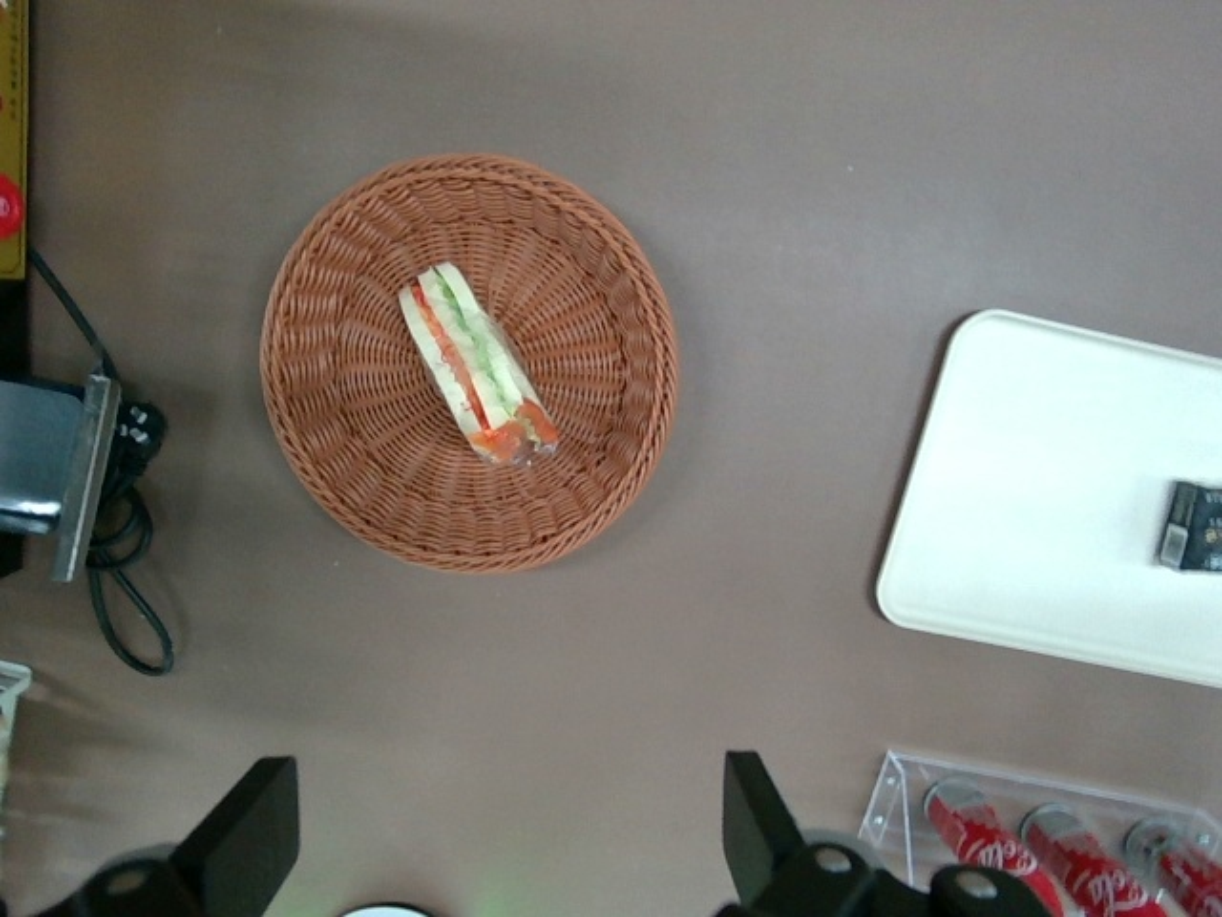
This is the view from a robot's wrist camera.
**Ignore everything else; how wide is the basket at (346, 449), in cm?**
It measures about 29.2 cm.

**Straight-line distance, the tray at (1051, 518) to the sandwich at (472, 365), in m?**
Roughly 0.484 m.

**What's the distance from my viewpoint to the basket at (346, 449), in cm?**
The camera is 56.1 cm from the basket at (346, 449).

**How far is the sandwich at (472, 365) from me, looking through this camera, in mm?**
Close to 471 mm.

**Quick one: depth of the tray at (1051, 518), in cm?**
Depth: 61.0 cm.

